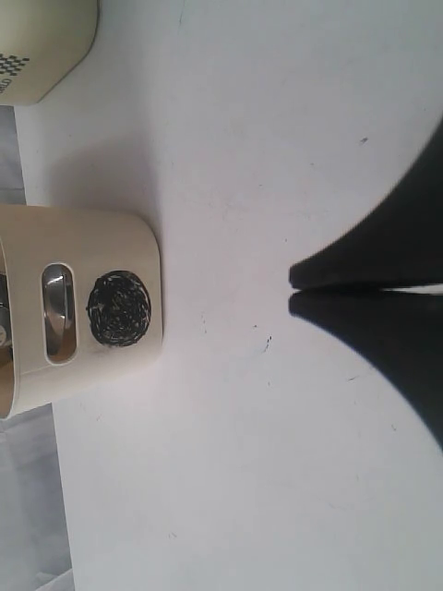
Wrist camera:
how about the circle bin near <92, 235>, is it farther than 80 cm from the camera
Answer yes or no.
no
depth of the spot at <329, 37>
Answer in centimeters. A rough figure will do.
27 cm
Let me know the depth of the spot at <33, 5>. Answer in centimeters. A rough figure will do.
41 cm
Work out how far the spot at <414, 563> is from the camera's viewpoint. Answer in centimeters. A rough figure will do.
26 cm
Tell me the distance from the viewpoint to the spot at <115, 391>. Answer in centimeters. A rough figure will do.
53 cm
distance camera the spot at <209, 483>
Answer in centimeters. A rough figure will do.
41 cm
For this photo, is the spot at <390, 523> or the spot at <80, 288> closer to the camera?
the spot at <390, 523>
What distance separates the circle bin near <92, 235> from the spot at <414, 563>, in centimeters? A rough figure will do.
31 cm
